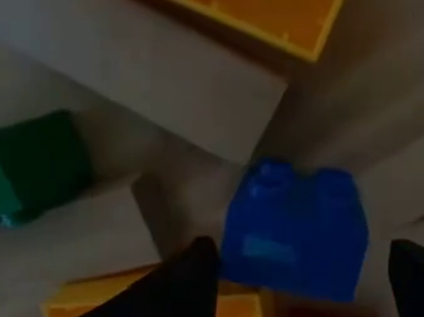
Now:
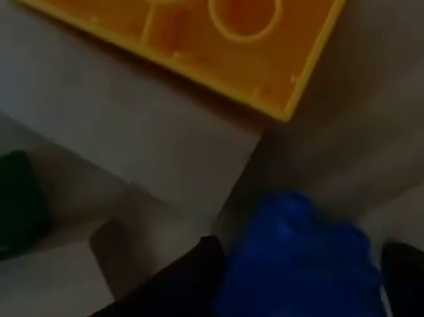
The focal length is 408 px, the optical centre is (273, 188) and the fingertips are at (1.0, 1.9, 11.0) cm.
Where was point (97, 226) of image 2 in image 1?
[135, 177]
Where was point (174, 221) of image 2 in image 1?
[205, 172]
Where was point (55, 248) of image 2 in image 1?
[99, 196]
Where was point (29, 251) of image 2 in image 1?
[74, 199]
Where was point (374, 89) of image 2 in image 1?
[392, 39]
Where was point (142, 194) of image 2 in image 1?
[175, 148]
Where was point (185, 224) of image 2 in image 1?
[216, 174]
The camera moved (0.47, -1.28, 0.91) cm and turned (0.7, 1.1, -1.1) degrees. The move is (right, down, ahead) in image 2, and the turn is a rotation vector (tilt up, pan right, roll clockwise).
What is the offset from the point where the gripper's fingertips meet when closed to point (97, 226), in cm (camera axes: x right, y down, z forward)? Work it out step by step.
In image 1: (135, 177)
Lens distortion: small
Without the rotation = (135, 177) rotated by (-0.7, -1.1, 1.1) degrees = (126, 179)
Disparity in y = 179 − 226 = -47 px
Pixels from centre = 179 − 188 = -9 px
Depth = (focal length × move down − pixels from centre × move ahead) / disparity = (408 × (-1.28) − (-9) × 0.91) / (-47) = (-522.24 − (-8.19)) / (-47) = -514.05 / (-47) = 10.9 cm
Right of the camera = (x − centre x) × depth / focal length = (97 − 273) × 10.9 / 408 = -4.7 cm
Down from the camera = (y − centre y) × depth / focal length = (226 − 188) × 10.9 / 408 = 1.0 cm
From the fingertips = (right, down, depth) − fingertips = (-4.7, 1.0, 10.9) − (1.0, 1.9, 11.0) = (-5.7, -0.9, -0.1) cm
Between the fingers? no
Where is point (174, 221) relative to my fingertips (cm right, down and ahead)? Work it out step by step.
In image 1: (205, 172)
Lens distortion: small
Without the rotation = (205, 172) rotated by (-0.7, -1.1, 1.1) degrees = (197, 176)
Disparity in y = 176 − 221 = -45 px
Pixels from centre = 176 − 188 = -12 px
Depth = (focal length × move down − pixels from centre × move ahead) / disparity = (408 × (-1.28) − (-12) × 0.91) / (-45) = (-522.24 − (-10.92)) / (-45) = -511.32 / (-45) = 11.4 cm
Right of the camera = (x − centre x) × depth / focal length = (174 − 273) × 11.4 / 408 = -2.8 cm
Down from the camera = (y − centre y) × depth / focal length = (221 − 188) × 11.4 / 408 = 0.9 cm
From the fingertips = (right, down, depth) − fingertips = (-2.8, 0.9, 11.4) − (1.0, 1.9, 11.0) = (-3.8, -1.0, 0.4) cm
Between the fingers? maybe
